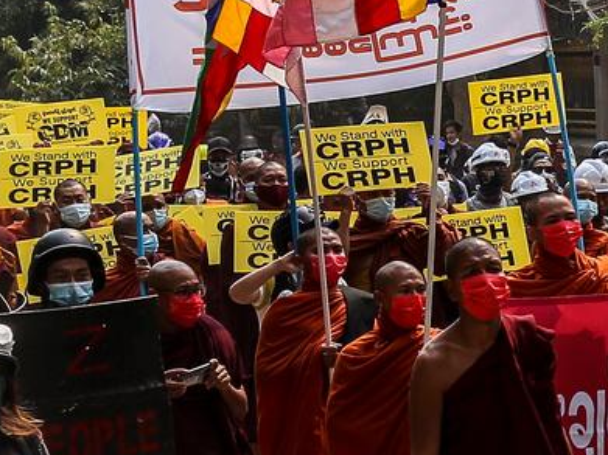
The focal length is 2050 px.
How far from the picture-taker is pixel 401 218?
1096 centimetres

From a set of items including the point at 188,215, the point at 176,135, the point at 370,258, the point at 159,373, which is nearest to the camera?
the point at 159,373

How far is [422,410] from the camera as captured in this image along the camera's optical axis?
6119mm

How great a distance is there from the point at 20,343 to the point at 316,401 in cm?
217

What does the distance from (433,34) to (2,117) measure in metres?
7.20

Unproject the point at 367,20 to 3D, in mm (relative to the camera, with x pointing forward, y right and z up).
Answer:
(7659, 237, 767)

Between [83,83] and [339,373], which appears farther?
[83,83]

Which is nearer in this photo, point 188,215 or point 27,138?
point 188,215

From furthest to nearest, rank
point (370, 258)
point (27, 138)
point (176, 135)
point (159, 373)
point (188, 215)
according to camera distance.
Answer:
point (176, 135) → point (27, 138) → point (188, 215) → point (370, 258) → point (159, 373)

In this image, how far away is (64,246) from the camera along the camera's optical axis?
7400mm

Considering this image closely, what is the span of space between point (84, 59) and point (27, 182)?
1852 cm

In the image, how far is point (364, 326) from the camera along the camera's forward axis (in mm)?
9039

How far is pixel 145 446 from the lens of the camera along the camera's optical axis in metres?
6.84

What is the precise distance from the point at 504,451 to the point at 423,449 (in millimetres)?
248

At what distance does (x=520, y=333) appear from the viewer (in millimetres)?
6271

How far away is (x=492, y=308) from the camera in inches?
240

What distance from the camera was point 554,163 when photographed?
1786 centimetres

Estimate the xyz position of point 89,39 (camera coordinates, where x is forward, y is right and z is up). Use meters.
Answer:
(30.17, -3.10, 2.72)

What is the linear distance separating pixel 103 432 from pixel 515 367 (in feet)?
4.82

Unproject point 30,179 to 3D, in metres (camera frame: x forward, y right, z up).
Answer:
(13.78, -1.81, 0.32)

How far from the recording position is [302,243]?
8593 millimetres

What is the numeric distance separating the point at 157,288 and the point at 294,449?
1.10 m

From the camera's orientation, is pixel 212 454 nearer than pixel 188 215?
Yes
